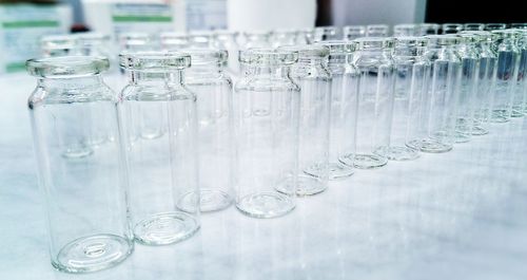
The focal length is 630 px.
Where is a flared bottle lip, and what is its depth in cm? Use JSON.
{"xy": [66, 66], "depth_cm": 15.3}
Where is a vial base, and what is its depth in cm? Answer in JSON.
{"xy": [93, 254], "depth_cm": 16.5}
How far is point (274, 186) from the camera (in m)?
0.205
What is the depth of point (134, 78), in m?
0.171
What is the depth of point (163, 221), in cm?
18.3
